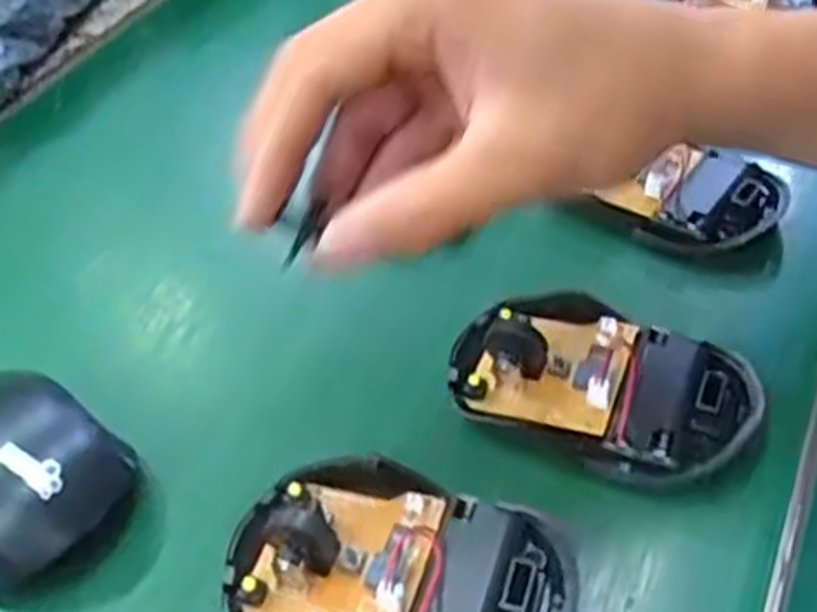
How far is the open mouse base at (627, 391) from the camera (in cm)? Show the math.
Edges: (459, 333), (751, 446)
True span ≈ 9.9 cm
Span in the image = sqrt((751 - 459)^2 + (446 - 333)^2) = 313 px
Focal length ≈ 970 px
Distance from the camera = focal length * true span / span in the image = 970 * 9.9 / 313 = 30.7 cm
